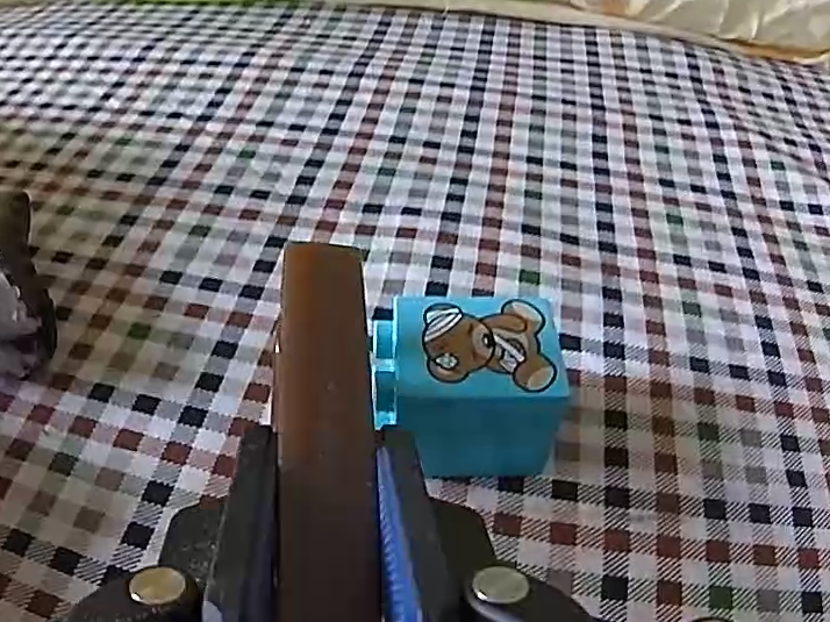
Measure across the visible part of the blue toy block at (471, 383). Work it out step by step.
Real span ≈ 4.2 cm
Opposite edges: (471, 298), (471, 476)
Apparent span = 476 - 298 = 178 px
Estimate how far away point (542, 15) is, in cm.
36.1
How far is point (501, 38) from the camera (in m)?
0.351
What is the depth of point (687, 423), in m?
0.170
